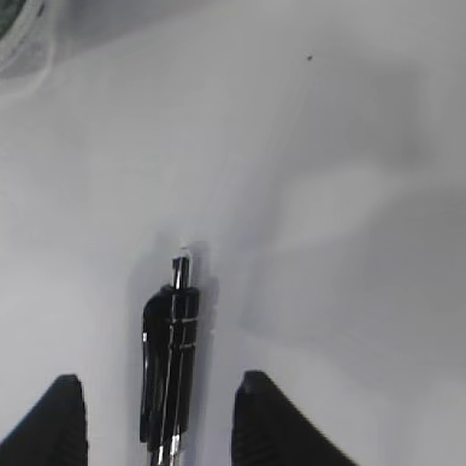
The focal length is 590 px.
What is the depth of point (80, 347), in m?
0.180
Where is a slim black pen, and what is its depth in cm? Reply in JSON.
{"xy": [170, 422], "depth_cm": 17.3}
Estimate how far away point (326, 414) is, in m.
0.180
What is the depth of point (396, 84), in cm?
16.3
